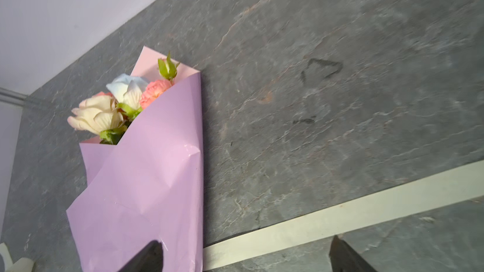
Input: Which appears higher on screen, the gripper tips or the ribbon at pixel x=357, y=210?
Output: The ribbon at pixel x=357, y=210
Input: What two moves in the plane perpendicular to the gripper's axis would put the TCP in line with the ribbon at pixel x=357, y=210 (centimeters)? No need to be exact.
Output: Right 12 cm, down 6 cm
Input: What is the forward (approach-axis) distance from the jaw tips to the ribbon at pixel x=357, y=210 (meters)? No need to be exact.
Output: 0.09 m
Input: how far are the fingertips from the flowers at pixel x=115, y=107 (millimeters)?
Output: 310 mm
